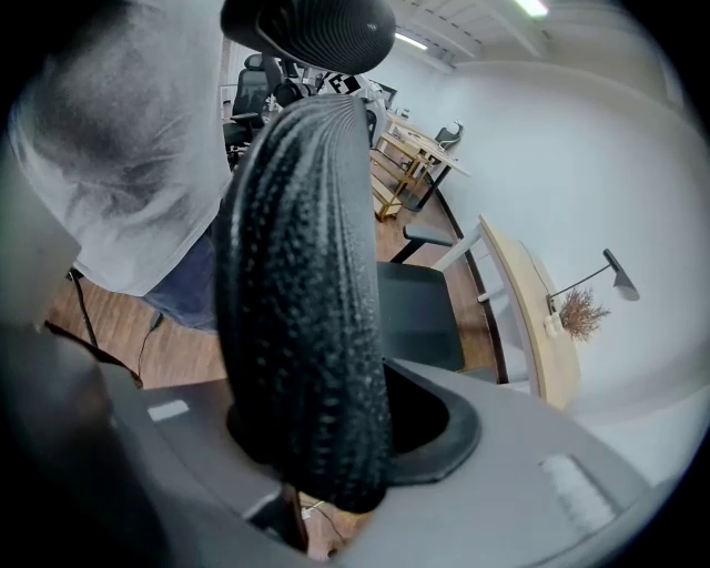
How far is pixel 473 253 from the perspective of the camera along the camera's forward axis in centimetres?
170.3

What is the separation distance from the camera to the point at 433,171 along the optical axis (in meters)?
2.543

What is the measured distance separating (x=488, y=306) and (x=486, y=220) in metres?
1.117

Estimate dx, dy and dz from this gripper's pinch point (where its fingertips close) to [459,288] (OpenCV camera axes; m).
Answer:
(1.027, 0.031, 1.384)

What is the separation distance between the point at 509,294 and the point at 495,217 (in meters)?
1.459

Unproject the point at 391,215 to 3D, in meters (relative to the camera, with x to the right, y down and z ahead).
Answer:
(0.352, -0.659, 1.612)

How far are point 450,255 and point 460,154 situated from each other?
224.4cm

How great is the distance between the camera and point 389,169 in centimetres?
135.6

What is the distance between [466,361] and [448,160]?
1.861m

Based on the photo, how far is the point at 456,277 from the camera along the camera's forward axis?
1.559 meters

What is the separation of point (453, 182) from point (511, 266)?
2230 mm

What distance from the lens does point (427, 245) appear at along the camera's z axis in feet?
5.427

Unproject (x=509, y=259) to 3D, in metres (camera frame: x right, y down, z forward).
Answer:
(0.690, -0.097, 0.591)

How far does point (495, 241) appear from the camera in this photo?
0.629 m

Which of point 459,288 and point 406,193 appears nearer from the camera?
point 459,288

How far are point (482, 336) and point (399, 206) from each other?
4.853 ft

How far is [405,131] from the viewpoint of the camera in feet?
4.382

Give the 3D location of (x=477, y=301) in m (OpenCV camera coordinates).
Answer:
(1.247, 0.213, 1.491)

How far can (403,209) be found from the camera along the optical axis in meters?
1.846

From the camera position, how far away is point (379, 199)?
153.9cm

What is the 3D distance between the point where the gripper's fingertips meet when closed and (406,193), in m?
2.223
